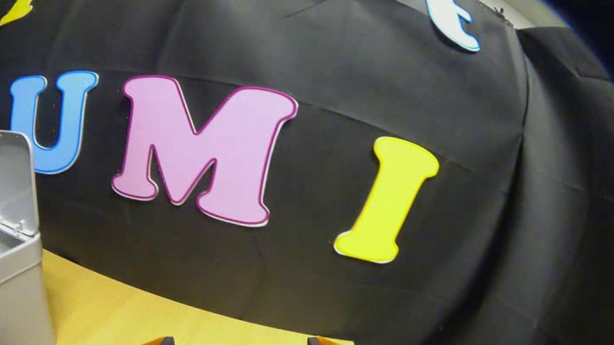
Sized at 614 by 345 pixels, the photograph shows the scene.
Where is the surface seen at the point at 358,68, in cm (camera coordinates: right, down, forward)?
(11.3, -23.5, 50.2)

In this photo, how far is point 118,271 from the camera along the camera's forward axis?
1.846ft

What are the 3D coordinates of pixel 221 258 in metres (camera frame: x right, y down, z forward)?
(-0.187, 0.216, 0.558)

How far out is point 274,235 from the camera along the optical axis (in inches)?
21.63

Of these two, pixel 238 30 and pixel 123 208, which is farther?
pixel 123 208

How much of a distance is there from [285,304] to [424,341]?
0.490 m

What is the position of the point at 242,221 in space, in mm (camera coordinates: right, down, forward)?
(-130, 112, 535)

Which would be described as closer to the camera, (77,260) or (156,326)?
(156,326)

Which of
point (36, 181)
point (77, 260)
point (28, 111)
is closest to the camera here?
point (28, 111)

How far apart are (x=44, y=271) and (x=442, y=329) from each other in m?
1.204

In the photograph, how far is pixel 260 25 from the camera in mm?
470

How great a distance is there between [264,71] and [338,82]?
0.138m

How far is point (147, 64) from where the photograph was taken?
17.93 inches

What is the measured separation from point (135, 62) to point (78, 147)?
10.29 inches

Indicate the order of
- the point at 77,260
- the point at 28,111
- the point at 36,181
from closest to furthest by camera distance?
the point at 28,111
the point at 36,181
the point at 77,260

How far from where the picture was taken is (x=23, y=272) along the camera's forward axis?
0.713 feet

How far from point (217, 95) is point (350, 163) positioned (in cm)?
28.6

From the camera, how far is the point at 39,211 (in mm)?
492

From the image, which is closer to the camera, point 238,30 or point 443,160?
point 238,30

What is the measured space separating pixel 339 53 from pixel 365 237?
424mm

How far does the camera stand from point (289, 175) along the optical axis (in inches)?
20.56

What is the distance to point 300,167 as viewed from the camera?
521 millimetres

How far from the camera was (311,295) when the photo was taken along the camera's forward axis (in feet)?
1.950
